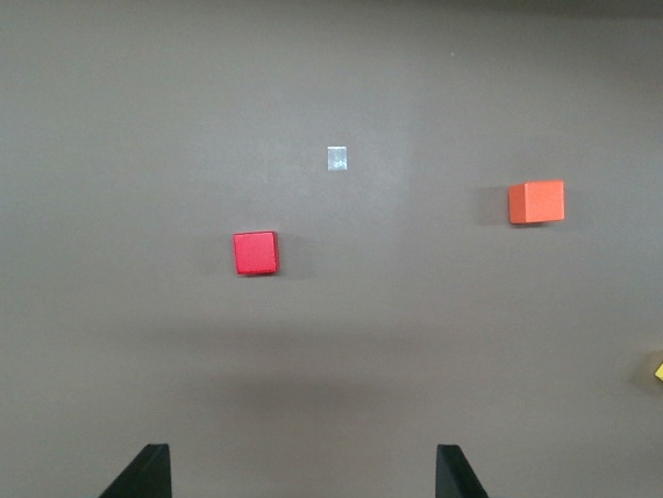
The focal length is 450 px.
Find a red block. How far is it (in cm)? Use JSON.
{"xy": [255, 249], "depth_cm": 53.6}
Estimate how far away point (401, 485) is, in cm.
63.4
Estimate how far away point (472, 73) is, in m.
0.570
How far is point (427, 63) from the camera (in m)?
0.566
